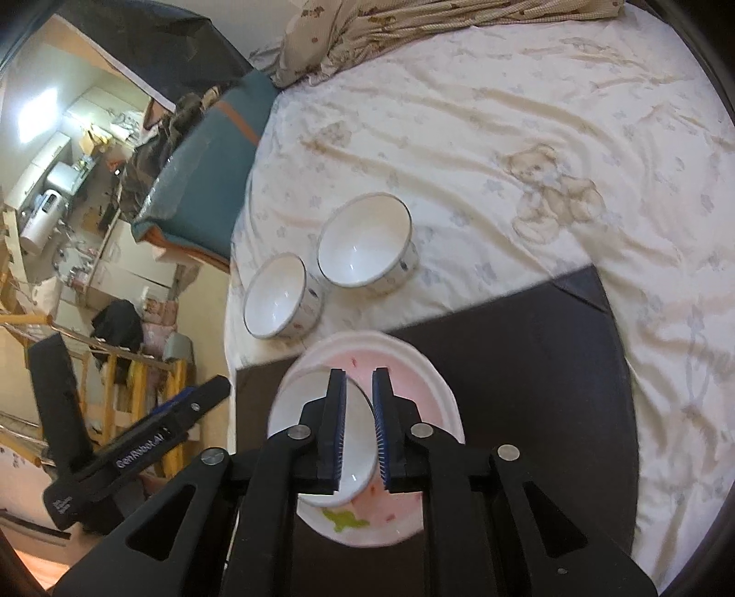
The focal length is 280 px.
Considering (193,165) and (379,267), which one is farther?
(193,165)

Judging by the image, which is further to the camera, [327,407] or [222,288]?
[222,288]

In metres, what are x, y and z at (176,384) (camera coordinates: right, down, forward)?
(-0.963, 0.422, 1.255)

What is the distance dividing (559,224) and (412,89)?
38.8 centimetres

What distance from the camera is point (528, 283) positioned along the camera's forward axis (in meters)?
0.223

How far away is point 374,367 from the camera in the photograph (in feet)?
0.839

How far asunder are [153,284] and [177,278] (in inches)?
9.92

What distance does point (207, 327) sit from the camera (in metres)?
1.560

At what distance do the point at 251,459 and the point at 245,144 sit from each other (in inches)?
32.11

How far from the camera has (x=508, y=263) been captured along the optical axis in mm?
241

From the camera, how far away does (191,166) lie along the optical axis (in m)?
0.477

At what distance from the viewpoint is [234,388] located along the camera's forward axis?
40.7 centimetres

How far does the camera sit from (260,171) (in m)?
0.592

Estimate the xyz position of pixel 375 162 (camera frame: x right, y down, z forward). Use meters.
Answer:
(0.028, -0.209, 0.377)

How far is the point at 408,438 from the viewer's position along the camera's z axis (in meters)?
0.078

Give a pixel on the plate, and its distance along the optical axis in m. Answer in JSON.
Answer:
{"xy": [413, 390], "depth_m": 0.230}

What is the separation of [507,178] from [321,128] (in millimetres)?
443

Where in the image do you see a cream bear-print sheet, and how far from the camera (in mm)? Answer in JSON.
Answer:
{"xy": [551, 193], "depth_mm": 224}

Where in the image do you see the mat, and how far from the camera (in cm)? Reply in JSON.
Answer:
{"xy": [528, 368], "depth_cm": 20.0}

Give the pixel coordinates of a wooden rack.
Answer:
[115, 390]

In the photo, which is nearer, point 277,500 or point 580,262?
point 277,500
